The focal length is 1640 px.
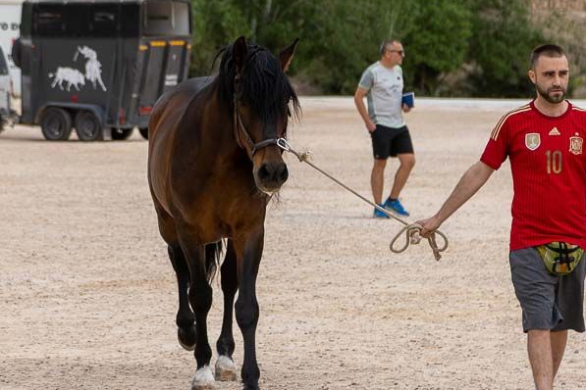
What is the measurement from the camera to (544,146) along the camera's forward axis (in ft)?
24.8

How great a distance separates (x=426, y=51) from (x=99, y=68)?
92.9 ft

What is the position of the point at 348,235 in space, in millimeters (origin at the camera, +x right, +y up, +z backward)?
(553, -403, -16320)

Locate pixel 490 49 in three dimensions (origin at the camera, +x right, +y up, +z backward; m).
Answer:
(7.49, 5.54, -62.57)

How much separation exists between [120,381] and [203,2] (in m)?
45.1

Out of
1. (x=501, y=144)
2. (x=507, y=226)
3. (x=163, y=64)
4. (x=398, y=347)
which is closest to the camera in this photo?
(x=501, y=144)

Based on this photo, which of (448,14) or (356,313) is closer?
(356,313)

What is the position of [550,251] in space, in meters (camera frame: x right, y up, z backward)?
(1.18, -0.26, -7.59)

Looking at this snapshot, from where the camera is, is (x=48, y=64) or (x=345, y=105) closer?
(x=48, y=64)

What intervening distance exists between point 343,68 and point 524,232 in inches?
2029

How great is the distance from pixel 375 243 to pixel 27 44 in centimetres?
1882

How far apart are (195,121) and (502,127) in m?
1.87

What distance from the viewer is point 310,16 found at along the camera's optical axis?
56515 mm

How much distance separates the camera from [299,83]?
2546 inches

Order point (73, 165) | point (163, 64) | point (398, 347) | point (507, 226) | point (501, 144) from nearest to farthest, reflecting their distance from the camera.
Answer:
point (501, 144)
point (398, 347)
point (507, 226)
point (73, 165)
point (163, 64)

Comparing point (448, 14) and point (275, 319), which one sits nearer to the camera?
point (275, 319)

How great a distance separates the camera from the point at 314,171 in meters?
24.7

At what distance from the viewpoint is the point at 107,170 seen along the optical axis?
25.5 metres

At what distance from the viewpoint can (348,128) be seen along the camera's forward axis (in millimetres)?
37986

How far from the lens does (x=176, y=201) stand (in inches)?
345

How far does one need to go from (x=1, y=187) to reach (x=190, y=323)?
1314 cm

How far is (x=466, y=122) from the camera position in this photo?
40253 mm

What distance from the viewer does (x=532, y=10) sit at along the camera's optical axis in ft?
234
